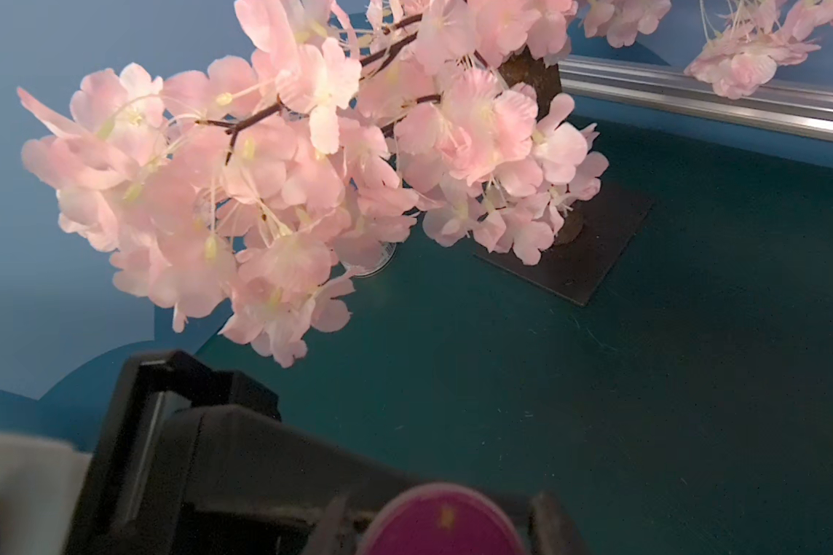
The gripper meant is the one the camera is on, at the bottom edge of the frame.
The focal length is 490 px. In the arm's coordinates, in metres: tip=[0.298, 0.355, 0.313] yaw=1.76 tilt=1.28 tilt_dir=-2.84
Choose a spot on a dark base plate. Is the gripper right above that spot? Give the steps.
Dark base plate: at (571, 271)
Where the gripper would land: (436, 532)
Offset right in the picture ≈ 0.038 m
Offset up in the picture ≈ 0.312 m
Picture right, in the arm's axes = (cos(yaw), sin(yaw)) = (cos(1.76), sin(1.76)) = (-0.188, 0.982)
Picture up, in the arm's axes = (-sin(yaw), cos(yaw)) = (-0.982, -0.188)
Move = offset right × picture right + offset up × picture up = 0.038 × (-0.188, 0.982) + 0.312 × (-0.982, -0.188) = (-0.314, -0.021) m
Goal = tip + move = (0.298, 0.355) + (-0.314, -0.021) = (-0.016, 0.334) m
Distance to move = √((-0.314)² + (-0.021)²) = 0.315 m
Lined up (within 0.02 m)? 0.315 ≥ 0.02, so no
